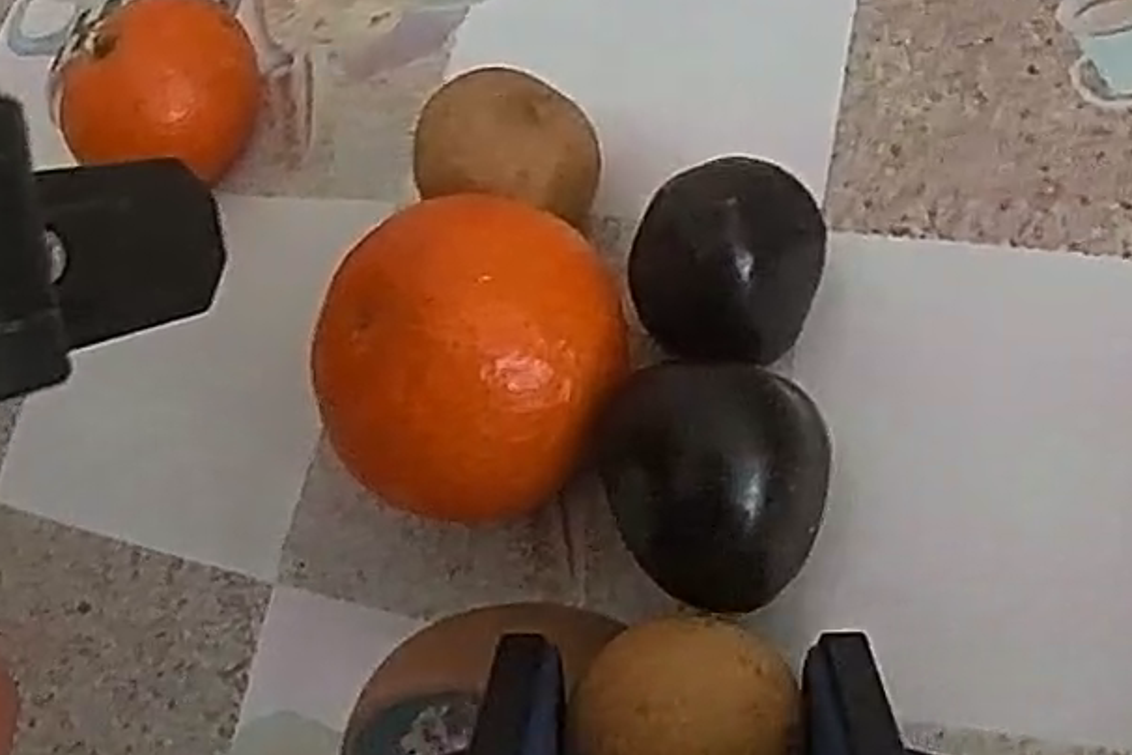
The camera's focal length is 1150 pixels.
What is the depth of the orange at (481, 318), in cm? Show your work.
Actual size ≈ 3.9 cm
Edge pixels: (388, 501), (537, 209)
Apparent size = √((537 − 388)² + (501 − 209)²) = 328 px
Depth = focal length × actual size ÷ apparent size = 1150 × 3.9 ÷ 328 = 13.7 cm
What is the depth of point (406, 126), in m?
0.184
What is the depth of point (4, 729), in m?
0.160
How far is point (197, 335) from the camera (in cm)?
17.9
